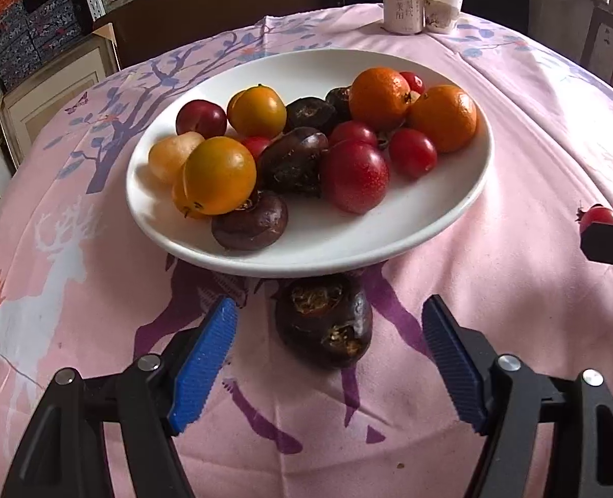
Can you tell how far the spot at x=351, y=489 is from the camera? Report lengths in metres.
Answer: ~0.100 meters
I'd like the distance from the camera to the glossy white ceramic-looking plate at x=461, y=201. Report lengths in metres.
Answer: ~0.135 meters
How far does the spot at x=110, y=93 lie from the point of view of this shot? Report lengths in metres.
Answer: ~0.412 meters
What's the distance to the spot at x=200, y=354 from the camera position? Report lengths in metres.
Answer: ~0.087 meters
please estimate depth for the spot at x=582, y=190
Report lengths in metres.
Answer: ~0.162 meters
